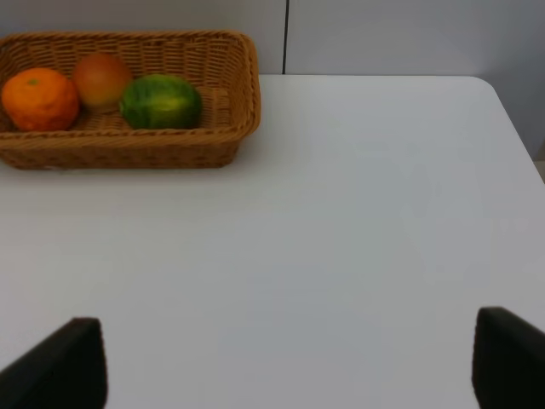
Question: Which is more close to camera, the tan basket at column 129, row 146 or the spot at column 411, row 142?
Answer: tan basket at column 129, row 146

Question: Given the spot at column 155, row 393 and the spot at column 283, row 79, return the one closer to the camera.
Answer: spot at column 155, row 393

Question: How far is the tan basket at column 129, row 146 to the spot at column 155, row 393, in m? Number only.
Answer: 0.223

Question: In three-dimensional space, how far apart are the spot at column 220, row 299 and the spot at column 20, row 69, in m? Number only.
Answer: 0.380

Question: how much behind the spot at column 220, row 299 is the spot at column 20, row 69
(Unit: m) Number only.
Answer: 0.166

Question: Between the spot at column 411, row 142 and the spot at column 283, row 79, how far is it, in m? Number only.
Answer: 0.191

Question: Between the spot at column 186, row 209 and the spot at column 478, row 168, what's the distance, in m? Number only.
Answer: 0.315

